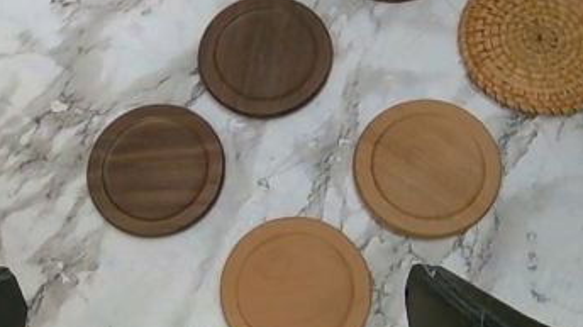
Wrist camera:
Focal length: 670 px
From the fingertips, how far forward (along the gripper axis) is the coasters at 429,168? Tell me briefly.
Along the tool axis, the coasters at 429,168 sits beyond the tool tip by 195 millimetres.
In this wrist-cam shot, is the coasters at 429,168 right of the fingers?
Yep.
